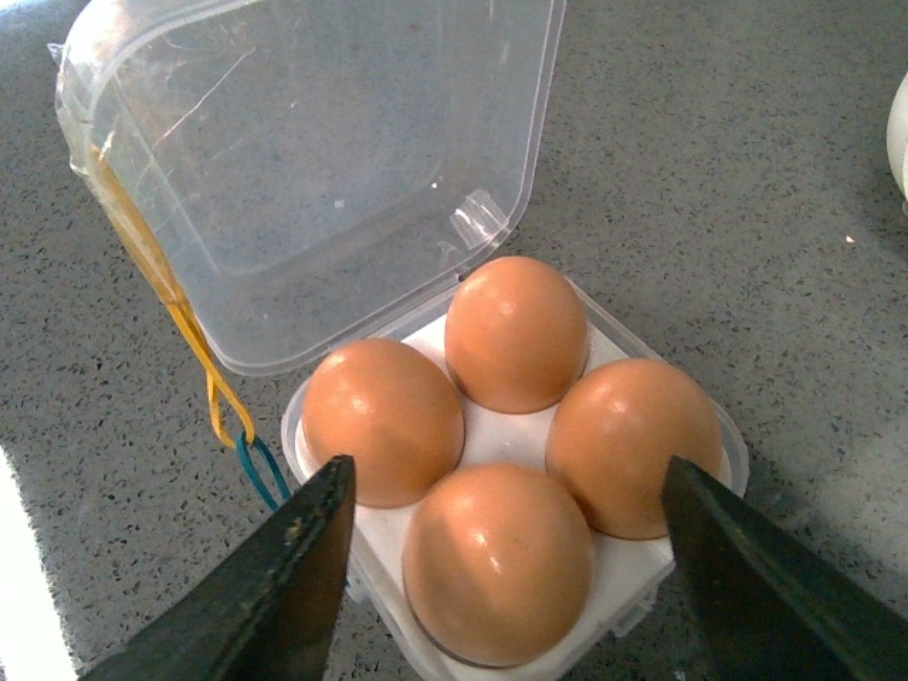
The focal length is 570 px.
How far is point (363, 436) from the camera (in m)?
0.133
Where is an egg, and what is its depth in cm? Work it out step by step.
Pixel: (515, 325)
Edge pixels: (516, 257), (516, 413)
Apparent size = 413 − 257 = 156 px
True size ≈ 4.3 cm
Depth = focal length × true size ÷ apparent size = 570 × 4.3 ÷ 156 = 15.7 cm
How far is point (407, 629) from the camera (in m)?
0.128
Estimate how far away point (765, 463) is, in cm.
17.6
